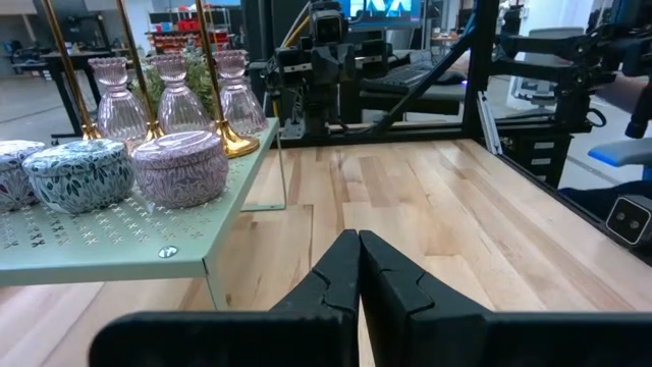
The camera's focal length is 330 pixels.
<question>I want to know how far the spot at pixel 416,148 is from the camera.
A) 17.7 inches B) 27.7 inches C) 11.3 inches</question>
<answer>B</answer>
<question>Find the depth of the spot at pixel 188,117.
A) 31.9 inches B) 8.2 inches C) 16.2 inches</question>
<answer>C</answer>
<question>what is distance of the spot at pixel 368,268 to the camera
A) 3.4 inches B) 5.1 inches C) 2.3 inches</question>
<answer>A</answer>
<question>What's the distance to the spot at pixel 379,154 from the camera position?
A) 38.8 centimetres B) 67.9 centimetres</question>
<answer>B</answer>
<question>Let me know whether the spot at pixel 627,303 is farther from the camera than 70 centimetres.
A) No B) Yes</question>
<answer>A</answer>
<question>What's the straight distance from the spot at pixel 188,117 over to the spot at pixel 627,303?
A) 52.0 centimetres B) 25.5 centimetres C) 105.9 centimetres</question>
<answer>A</answer>
